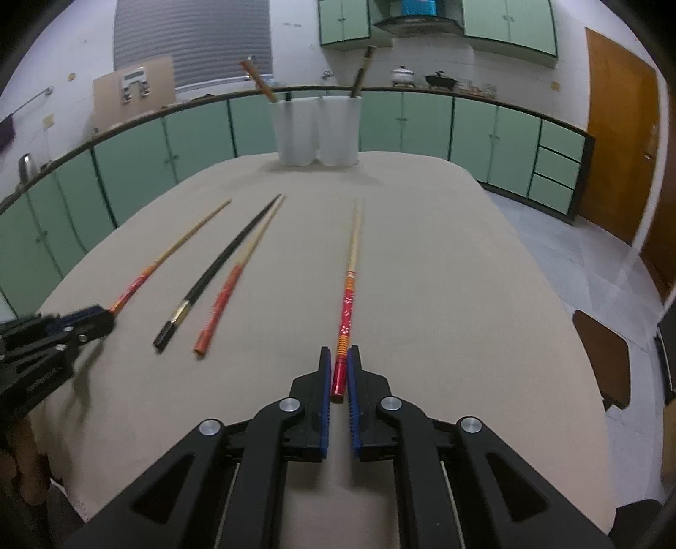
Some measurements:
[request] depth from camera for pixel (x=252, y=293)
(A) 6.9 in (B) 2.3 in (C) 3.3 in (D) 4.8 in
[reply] (A) 6.9 in
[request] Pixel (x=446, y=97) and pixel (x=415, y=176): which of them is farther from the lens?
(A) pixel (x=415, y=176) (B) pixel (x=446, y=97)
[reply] (B) pixel (x=446, y=97)
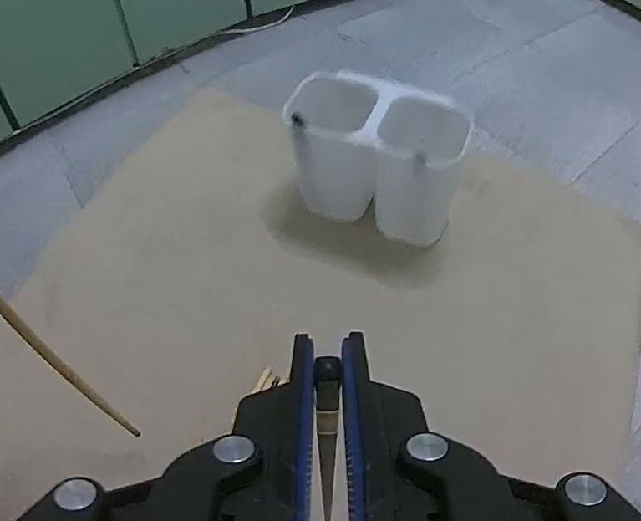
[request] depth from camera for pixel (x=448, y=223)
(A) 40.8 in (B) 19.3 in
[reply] (B) 19.3 in
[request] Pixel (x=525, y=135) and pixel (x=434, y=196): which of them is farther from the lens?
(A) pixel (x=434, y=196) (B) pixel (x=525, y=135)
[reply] (B) pixel (x=525, y=135)
